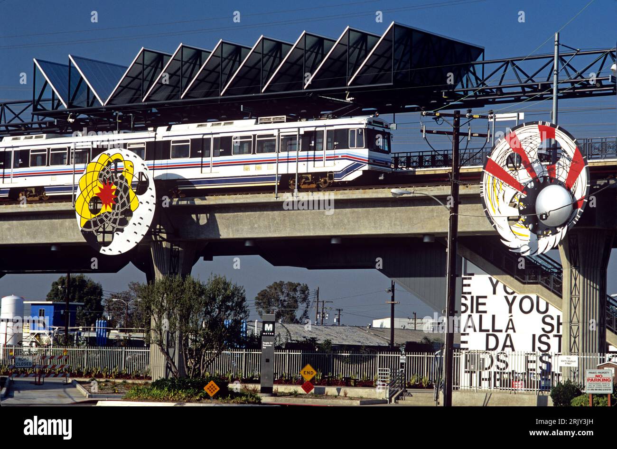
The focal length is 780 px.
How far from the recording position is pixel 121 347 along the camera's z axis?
1796 inches

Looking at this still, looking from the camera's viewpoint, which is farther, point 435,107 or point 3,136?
point 3,136

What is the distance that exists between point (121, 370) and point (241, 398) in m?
16.7

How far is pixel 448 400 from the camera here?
97.3 feet

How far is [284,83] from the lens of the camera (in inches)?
2046

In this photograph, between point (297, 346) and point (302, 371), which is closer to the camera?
point (302, 371)

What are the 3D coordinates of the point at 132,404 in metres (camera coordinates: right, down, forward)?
(-6.12, 6.26, 27.09)

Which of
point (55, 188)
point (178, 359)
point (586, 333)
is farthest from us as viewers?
point (55, 188)

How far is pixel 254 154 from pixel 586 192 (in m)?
17.8

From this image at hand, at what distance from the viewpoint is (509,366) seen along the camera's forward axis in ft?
117

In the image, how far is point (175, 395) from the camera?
29.4 m

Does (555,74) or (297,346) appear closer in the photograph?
(555,74)

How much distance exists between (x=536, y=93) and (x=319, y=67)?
1343 centimetres

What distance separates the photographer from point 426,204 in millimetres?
36812

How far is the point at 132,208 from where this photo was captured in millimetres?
41625

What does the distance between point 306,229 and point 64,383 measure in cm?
1523

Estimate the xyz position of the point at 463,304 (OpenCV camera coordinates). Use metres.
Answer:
(8.15, 4.18, 40.94)

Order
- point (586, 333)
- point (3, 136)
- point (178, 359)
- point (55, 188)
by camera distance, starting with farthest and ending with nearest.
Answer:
point (3, 136), point (55, 188), point (178, 359), point (586, 333)

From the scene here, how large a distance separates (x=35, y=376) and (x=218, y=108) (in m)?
24.2

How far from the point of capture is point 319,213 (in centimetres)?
3916

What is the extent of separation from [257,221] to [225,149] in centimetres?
517

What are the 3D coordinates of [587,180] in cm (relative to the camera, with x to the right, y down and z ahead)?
(1160, -183, 3244)

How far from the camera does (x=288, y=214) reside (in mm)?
39875
